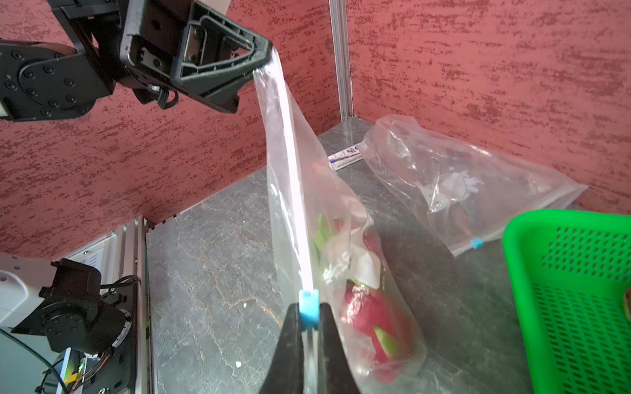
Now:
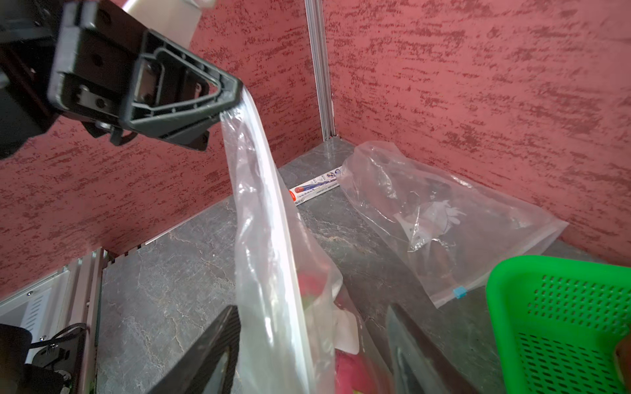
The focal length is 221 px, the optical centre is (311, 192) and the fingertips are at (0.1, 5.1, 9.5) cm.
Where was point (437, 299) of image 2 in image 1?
[455, 249]
